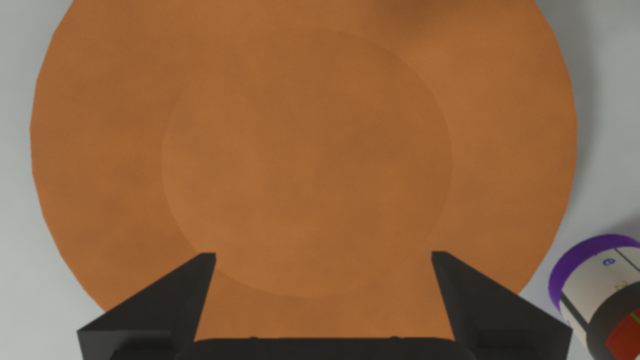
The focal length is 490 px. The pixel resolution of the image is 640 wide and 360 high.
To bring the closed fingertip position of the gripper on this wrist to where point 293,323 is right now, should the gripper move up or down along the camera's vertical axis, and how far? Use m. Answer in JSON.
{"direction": "down", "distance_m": 0.059}

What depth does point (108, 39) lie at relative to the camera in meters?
0.220

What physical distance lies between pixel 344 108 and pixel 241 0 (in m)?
0.071

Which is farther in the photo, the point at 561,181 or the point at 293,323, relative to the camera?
the point at 293,323

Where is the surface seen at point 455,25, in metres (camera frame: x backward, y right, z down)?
(-0.227, 0.062, -0.071)

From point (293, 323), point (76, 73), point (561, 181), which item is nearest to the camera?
point (76, 73)

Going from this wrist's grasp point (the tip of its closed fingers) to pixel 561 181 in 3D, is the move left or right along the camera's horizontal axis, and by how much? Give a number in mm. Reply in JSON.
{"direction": "right", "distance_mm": 122}

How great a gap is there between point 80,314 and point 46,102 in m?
0.140

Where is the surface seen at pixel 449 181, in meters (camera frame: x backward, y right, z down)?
(-0.267, 0.070, 0.001)

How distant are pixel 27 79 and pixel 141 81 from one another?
0.059 meters

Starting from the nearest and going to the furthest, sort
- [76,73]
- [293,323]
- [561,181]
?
[76,73]
[561,181]
[293,323]

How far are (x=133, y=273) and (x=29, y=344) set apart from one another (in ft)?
0.328

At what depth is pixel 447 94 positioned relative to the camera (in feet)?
0.809

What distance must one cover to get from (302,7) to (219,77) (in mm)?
53

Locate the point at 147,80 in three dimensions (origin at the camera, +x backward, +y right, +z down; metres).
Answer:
(-0.236, -0.083, -0.048)

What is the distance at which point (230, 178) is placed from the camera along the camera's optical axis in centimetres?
26.3

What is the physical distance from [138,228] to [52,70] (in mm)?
91

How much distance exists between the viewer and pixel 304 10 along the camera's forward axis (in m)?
0.228

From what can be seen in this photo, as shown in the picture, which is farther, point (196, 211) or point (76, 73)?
point (196, 211)

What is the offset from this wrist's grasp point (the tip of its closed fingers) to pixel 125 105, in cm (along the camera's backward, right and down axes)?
(-6.2, -9.6, -6.4)

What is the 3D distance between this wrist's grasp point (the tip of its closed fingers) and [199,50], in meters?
0.121

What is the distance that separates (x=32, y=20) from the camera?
0.232 m

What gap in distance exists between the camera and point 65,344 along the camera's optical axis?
12.13 inches

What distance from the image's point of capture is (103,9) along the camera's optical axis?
0.213 metres

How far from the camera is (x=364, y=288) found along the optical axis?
293mm

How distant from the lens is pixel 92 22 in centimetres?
21.5
